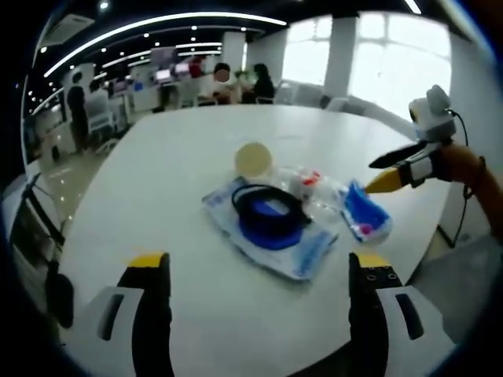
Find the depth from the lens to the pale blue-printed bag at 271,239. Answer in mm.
229 mm
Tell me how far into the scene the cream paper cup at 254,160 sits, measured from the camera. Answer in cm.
31.3 cm
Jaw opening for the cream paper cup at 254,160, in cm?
7.3 cm
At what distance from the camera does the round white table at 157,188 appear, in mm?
310 mm
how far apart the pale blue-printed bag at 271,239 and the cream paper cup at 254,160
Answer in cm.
15.2 cm
